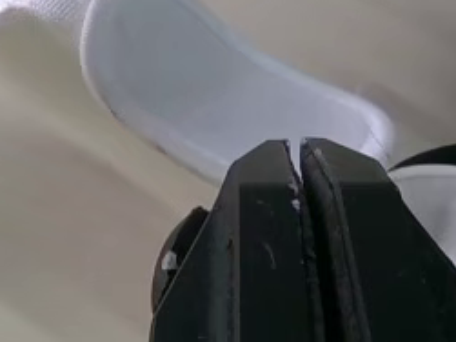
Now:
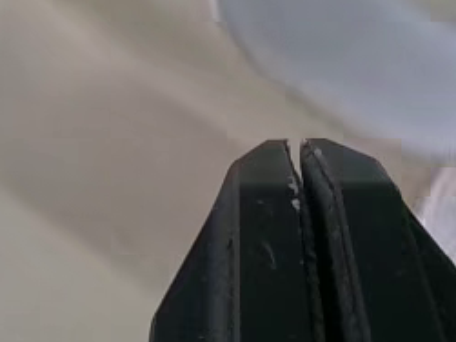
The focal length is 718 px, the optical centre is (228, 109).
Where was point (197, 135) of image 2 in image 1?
[98, 178]
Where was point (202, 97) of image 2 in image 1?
[106, 142]
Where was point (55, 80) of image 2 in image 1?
out of view
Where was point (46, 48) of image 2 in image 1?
out of view
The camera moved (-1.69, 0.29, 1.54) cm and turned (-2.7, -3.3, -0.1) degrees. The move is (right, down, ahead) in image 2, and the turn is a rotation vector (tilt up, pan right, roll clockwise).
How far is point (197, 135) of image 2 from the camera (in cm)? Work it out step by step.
In image 1: (98, 178)
Lens distortion: small
With the camera's turn undone = (98, 178) rotated by (2.7, 3.3, 0.1) degrees = (141, 143)
Shift in x = 141 - 197 = -56 px
Pixels from centre = 141 - 228 = -87 px
Depth = (focal length * move right - pixels from centre * move ahead) / shift = (718 * (-1.69) - (-87) * 1.54) / (-56) = (-1213.42 - (-133.98)) / (-56) = -1079.44 / (-56) = 19.3 cm
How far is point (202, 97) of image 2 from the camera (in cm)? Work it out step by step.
In image 1: (106, 142)
Lens distortion: small
With the camera's turn undone = (106, 142) rotated by (2.7, 3.3, 0.1) degrees = (148, 108)
Shift in x = 148 - 202 = -54 px
Pixels from centre = 148 - 228 = -80 px
Depth = (focal length * move right - pixels from centre * move ahead) / shift = (718 * (-1.69) - (-80) * 1.54) / (-54) = (-1213.42 - (-123.2)) / (-54) = -1090.22 / (-54) = 20.2 cm
